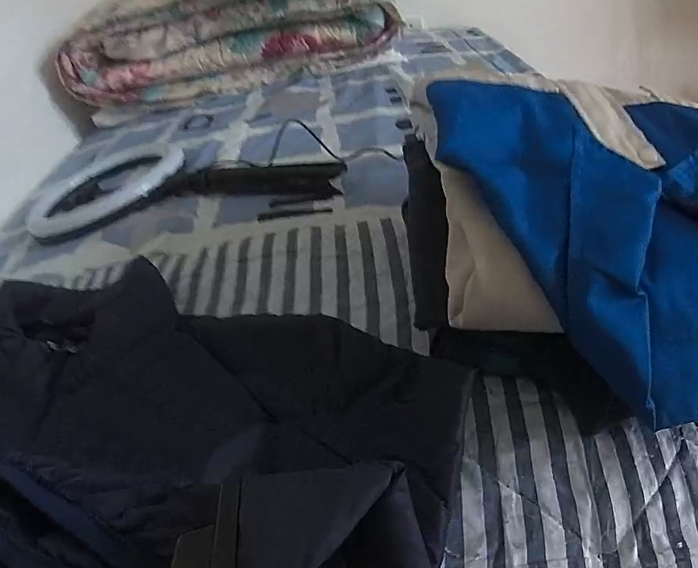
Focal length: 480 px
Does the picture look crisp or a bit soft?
A bit soft and blurry
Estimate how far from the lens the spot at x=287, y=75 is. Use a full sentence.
The depth of the spot at x=287, y=75 is 91.1 centimeters.
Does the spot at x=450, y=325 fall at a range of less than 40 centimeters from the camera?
Yep.
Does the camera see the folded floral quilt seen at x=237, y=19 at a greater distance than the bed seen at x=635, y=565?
Yep.
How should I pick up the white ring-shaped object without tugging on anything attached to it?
Lift gently, keeping the cable slack
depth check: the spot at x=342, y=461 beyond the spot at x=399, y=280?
Nope.
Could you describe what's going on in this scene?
Clothes and other items are laid out on a bed with a patterned cover that is partly striped. A dark jacket lies in front, a pile of blue, beige and dark clothing sits on the right, and a rolled or folded floral quilt rests at the back. A white ring-shaped object and a black item with a cable lie in between.
